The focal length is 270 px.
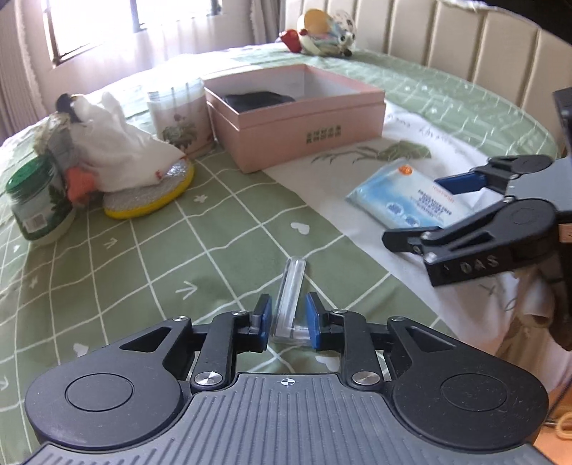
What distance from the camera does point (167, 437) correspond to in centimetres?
3.8

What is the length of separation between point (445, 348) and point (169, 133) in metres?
0.323

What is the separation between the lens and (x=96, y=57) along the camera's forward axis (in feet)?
4.134

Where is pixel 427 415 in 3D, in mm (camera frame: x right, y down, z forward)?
(30, 39, 43)

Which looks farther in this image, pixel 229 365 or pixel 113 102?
pixel 113 102

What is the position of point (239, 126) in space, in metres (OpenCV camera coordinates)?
(-0.045, -0.104, 0.237)

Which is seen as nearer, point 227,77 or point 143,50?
point 227,77

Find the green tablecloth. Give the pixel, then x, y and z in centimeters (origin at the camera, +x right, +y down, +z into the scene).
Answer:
[143,250], at (-12.1, 1.3, 20.3)

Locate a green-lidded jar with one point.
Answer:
(36,200)

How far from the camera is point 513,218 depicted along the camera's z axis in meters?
0.112

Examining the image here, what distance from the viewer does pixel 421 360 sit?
6.3cm

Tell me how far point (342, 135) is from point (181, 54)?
6.927 feet

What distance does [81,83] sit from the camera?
130.2 centimetres

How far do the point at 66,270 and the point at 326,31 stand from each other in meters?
1.048

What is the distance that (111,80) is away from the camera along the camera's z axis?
144.6 cm

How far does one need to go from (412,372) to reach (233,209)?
20.1cm

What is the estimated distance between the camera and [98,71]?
1.340 metres

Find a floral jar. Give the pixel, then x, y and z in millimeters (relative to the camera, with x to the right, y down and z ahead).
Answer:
(179, 114), at (-123, -138, 266)

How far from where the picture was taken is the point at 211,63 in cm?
79.1

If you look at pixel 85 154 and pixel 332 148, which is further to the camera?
pixel 332 148
